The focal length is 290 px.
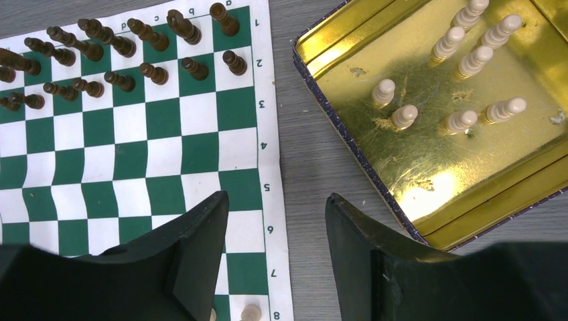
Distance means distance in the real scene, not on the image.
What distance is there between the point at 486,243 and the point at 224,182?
8.50 inches

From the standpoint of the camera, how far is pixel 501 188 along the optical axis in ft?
0.695

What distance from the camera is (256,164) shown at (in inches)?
9.96

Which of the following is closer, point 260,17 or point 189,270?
point 189,270

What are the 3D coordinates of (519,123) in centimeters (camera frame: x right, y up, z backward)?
(17.6, 3.0, -21.1)

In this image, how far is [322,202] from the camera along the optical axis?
0.799 ft

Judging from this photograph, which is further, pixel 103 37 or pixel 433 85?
pixel 103 37

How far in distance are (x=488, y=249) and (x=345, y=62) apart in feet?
0.727

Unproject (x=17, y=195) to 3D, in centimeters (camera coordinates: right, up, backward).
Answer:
(-28.1, -3.4, -30.7)

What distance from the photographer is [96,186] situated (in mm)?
287

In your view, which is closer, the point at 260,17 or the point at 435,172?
the point at 435,172

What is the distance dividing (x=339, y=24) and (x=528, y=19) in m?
0.138

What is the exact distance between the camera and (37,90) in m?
0.307

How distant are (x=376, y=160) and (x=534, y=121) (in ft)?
0.378

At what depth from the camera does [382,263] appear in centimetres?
6.7

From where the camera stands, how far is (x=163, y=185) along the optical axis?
0.272 m

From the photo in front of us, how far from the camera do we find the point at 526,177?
0.207 m

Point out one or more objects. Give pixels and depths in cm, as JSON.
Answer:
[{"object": "shiny gold tray", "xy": [429, 167], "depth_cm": 22.2}]
